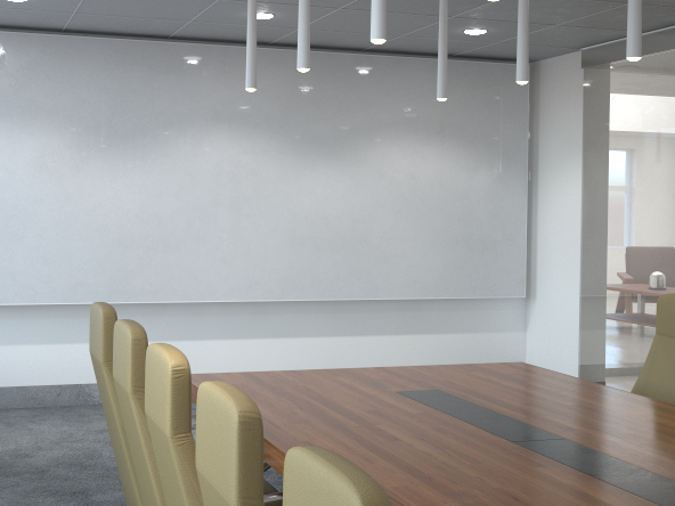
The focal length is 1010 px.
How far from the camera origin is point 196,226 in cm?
957

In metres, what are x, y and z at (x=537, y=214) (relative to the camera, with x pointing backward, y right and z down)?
(-10.94, 2.13, -0.41)

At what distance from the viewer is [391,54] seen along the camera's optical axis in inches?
411

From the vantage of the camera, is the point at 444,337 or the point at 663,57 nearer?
the point at 663,57

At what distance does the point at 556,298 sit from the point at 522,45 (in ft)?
17.1

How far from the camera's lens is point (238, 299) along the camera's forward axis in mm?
9763

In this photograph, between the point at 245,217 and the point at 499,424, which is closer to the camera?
the point at 499,424

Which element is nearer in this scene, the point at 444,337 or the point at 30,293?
the point at 30,293

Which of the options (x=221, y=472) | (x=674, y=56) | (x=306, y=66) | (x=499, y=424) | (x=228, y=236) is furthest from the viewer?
(x=228, y=236)

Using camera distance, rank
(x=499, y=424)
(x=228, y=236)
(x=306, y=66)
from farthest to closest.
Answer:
1. (x=228, y=236)
2. (x=306, y=66)
3. (x=499, y=424)

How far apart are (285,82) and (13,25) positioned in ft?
8.60

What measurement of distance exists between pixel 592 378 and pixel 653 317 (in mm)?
1121

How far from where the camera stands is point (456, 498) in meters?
3.57

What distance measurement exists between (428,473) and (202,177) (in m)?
6.12

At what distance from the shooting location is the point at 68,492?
6.59 metres

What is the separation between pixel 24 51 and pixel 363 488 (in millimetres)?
7976

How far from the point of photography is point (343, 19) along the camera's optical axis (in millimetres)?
8584

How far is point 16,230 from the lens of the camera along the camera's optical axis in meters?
8.97

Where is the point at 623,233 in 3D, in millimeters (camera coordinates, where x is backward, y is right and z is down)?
(-9548, 2633, -189)

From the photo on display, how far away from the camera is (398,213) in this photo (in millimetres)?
10326

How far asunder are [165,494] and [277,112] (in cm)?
653

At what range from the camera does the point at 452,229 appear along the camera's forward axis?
1056 cm

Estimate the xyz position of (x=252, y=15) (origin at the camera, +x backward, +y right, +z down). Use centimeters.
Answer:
(-626, -53, -149)
